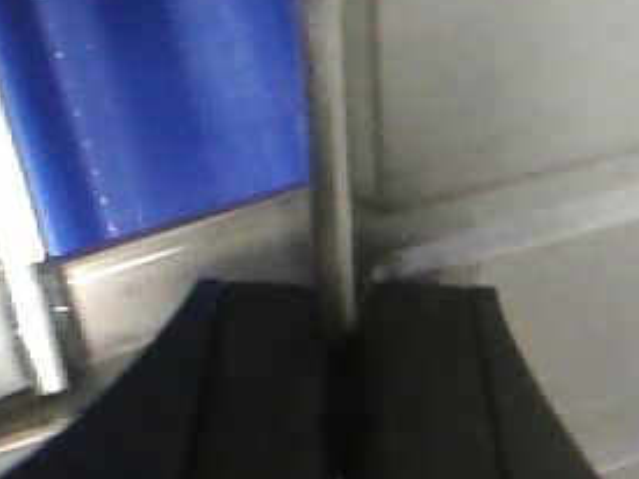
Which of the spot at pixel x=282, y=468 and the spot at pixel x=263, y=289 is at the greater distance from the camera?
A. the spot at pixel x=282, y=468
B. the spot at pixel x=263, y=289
B.
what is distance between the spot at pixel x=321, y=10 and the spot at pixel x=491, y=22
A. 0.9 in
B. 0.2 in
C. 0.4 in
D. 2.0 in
A.
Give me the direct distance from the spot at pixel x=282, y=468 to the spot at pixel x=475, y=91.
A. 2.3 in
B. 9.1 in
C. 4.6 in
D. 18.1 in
A.
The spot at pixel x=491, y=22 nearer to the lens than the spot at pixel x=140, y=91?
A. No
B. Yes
B.
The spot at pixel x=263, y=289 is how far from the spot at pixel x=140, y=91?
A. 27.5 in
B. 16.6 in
A.
